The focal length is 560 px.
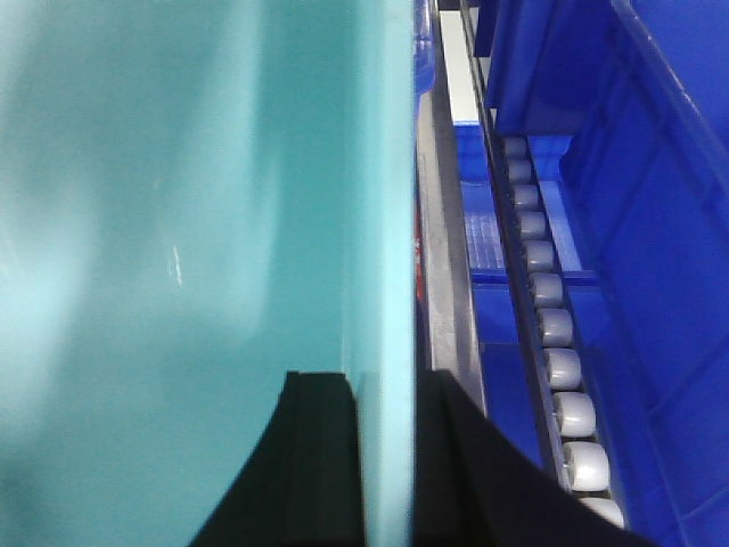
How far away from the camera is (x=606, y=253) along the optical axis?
0.48 meters

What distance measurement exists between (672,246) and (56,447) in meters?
0.36

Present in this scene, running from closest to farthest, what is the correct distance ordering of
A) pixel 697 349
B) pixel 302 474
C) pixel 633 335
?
1. pixel 302 474
2. pixel 697 349
3. pixel 633 335

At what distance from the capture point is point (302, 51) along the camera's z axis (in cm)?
23.6

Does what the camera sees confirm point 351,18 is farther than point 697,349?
No

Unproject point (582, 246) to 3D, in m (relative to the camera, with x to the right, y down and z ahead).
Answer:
(0.200, -0.007, 0.521)

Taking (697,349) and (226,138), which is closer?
(226,138)

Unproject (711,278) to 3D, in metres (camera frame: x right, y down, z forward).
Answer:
(0.204, 0.015, 0.335)

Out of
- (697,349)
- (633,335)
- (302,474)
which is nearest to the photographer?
(302,474)

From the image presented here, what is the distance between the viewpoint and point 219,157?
230 millimetres

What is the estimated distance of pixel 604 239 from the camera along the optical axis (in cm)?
48.2

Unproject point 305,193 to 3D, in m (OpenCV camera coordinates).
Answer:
(-0.023, -0.024, 0.223)

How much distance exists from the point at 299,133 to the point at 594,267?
356 millimetres

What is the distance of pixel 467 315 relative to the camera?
15.85 inches

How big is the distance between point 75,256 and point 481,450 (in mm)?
189

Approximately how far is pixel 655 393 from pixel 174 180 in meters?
0.35

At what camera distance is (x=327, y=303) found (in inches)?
8.36

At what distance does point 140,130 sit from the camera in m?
0.23

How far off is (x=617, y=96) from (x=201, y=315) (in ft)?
1.25

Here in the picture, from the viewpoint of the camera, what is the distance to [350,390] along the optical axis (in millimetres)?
103

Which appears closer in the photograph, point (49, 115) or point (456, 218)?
point (49, 115)

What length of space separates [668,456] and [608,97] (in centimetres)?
28.0

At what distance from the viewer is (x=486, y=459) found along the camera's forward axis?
8.1cm
